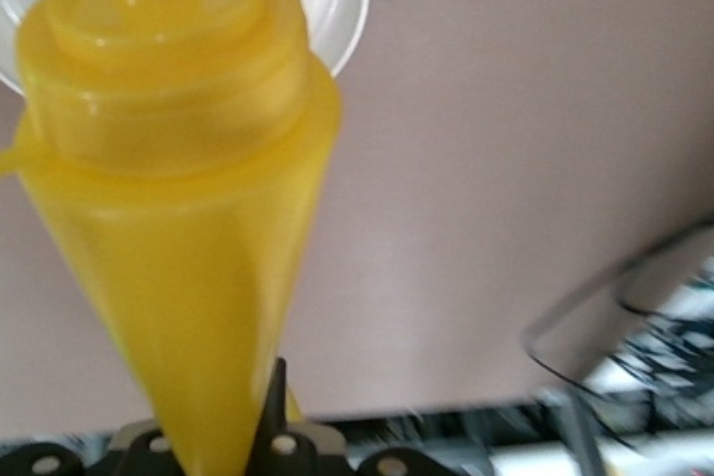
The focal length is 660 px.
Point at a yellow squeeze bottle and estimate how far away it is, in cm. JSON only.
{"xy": [177, 130], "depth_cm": 7.8}
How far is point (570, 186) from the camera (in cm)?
54.0
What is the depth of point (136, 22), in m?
0.080
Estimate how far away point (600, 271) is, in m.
0.695
